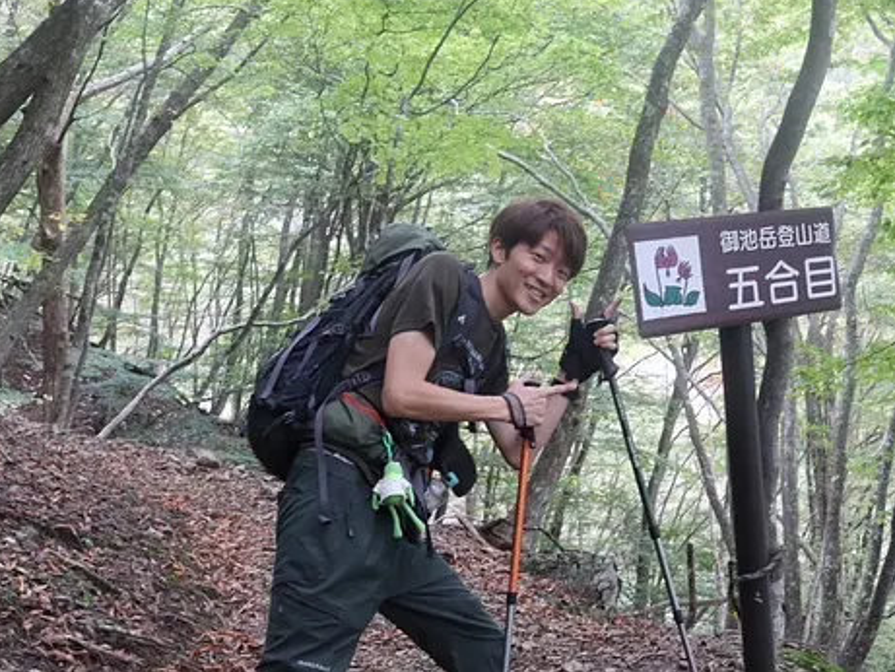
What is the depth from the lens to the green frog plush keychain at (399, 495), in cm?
296.7
